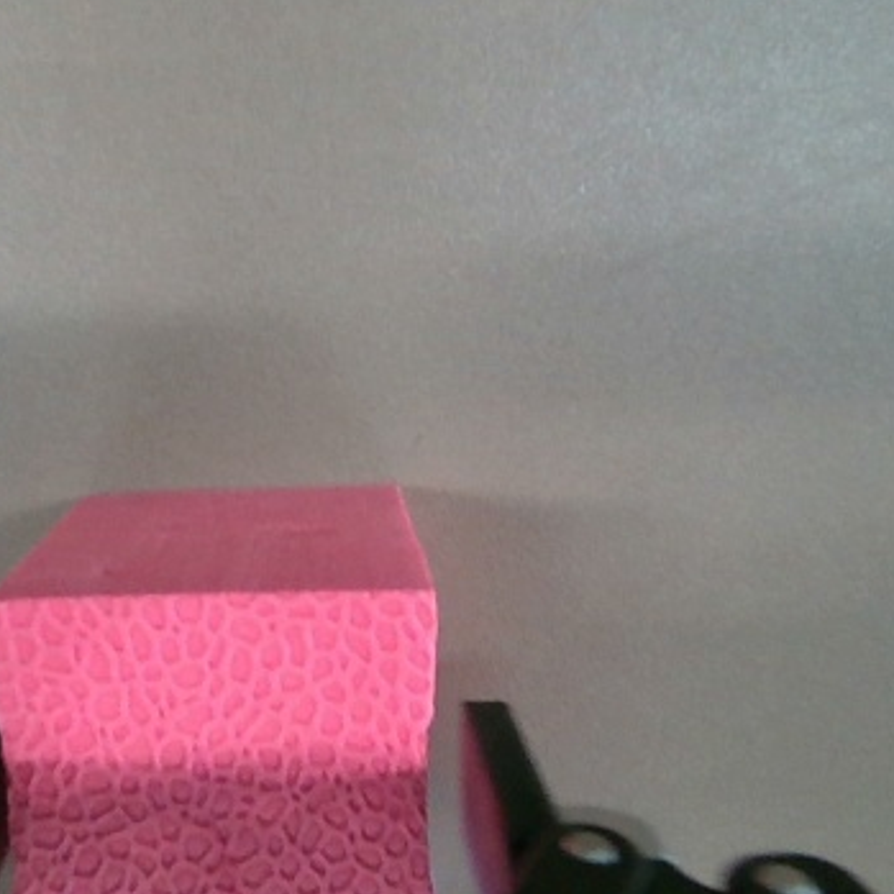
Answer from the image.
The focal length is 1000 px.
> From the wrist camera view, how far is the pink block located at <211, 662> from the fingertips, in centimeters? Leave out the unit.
3.6
